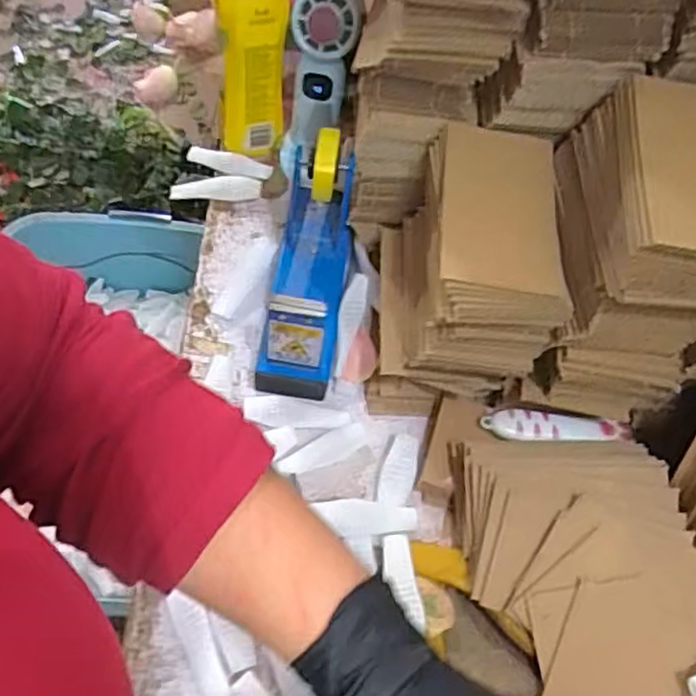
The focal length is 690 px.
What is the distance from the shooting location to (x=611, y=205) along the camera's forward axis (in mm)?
441

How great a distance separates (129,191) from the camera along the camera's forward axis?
5.668ft

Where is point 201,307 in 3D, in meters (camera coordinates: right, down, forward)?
(-0.134, -0.037, 0.622)

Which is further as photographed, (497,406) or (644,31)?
(497,406)

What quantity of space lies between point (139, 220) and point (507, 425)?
0.976 meters

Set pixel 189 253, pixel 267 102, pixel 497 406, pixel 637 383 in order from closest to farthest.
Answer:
pixel 637 383, pixel 497 406, pixel 267 102, pixel 189 253

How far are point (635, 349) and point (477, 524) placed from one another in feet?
0.530

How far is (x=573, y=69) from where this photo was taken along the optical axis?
47.8 cm

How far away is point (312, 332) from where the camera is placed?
51.3 centimetres

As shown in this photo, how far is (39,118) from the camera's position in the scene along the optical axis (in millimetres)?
2088

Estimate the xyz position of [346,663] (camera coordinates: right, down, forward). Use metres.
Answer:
(-0.001, 0.117, 0.261)

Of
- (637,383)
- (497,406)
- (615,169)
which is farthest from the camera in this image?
(497,406)

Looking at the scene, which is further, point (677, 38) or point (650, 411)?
point (650, 411)

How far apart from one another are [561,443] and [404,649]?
317 mm

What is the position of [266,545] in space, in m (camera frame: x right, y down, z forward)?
(-0.032, 0.075, 0.266)

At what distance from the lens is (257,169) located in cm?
70.1

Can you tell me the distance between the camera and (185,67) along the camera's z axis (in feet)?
2.905

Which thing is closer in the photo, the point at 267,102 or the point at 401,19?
the point at 401,19

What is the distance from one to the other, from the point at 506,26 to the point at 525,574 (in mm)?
361

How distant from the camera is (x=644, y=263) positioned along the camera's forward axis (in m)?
0.401

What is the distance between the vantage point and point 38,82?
7.537ft

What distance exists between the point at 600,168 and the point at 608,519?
0.769ft

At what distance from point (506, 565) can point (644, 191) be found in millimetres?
255
